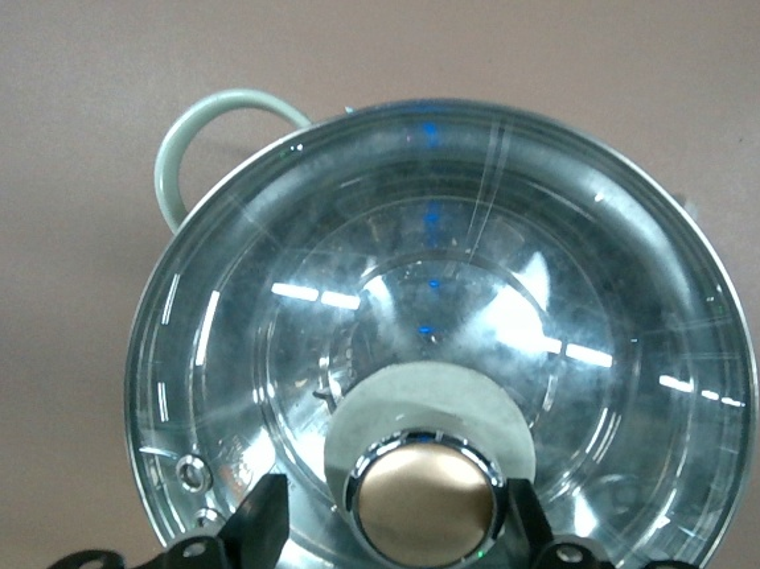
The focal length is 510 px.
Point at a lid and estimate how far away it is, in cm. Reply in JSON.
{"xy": [439, 205], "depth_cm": 21.8}
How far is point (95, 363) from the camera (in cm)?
34.2
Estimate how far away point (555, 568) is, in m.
0.107
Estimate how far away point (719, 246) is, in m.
0.315
